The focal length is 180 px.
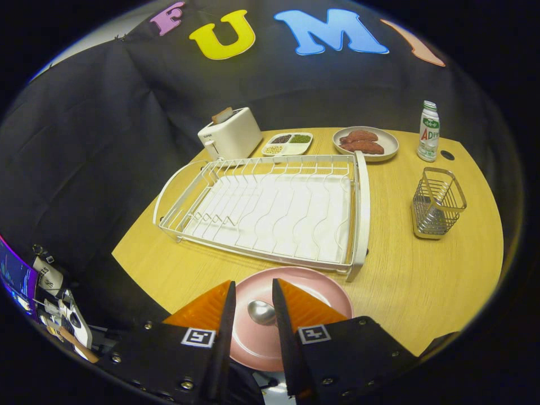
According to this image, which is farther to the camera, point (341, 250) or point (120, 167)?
point (120, 167)

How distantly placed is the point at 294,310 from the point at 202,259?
1.023 ft

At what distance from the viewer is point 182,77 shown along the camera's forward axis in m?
0.647

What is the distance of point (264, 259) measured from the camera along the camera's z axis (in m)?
0.315

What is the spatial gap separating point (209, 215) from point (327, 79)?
665mm

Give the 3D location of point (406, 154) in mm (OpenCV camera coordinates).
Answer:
(425, -171, 434)

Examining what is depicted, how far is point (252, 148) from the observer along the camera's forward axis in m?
0.618

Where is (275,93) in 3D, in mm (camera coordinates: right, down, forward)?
(32, -507, 623)

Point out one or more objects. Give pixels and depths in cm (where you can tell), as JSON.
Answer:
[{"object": "white dish rack", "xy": [361, 214], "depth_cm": 19.4}, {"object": "pink plate", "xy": [321, 287], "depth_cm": 23.6}, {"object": "wire basket", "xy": [438, 202]}, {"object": "wooden table", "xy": [428, 281]}]

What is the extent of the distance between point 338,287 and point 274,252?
137 millimetres

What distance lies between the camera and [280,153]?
0.569 meters

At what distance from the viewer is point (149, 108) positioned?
2.564 feet

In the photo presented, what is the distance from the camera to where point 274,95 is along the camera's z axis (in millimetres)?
635

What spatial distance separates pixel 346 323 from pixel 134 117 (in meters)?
1.215

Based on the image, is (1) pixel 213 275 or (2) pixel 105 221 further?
(2) pixel 105 221

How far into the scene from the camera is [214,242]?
31.8 centimetres

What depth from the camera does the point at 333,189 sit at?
0.390 m

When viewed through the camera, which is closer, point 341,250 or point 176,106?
point 341,250
